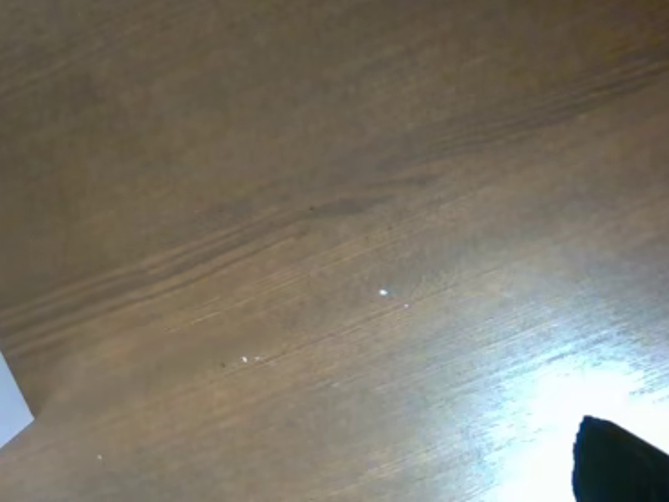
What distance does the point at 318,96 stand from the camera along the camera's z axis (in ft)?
1.368

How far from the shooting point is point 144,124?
402 millimetres

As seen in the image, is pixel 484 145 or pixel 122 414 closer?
pixel 122 414

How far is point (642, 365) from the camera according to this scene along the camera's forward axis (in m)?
0.453

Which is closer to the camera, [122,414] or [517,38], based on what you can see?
[122,414]

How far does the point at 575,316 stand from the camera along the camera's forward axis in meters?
0.445

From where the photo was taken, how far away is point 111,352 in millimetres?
404

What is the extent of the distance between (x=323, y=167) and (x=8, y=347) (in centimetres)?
26.1

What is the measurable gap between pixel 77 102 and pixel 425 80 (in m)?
0.247

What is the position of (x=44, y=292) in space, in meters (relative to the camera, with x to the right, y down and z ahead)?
(-0.208, 0.030, 0.396)

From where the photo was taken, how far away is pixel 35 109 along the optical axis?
1.283 ft

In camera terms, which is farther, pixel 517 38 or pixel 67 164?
pixel 517 38

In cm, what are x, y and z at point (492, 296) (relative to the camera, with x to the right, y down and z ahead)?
(10.9, 3.2, 43.7)

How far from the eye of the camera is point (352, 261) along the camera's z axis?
424mm

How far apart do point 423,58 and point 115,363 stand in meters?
0.308

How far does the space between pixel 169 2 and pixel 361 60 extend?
0.466ft

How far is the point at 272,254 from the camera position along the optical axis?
416 millimetres

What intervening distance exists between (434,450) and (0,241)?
34.5cm

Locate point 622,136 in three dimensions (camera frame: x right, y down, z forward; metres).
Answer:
(0.200, -0.081, 0.445)

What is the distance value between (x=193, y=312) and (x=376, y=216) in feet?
0.481

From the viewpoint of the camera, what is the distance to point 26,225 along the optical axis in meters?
0.393
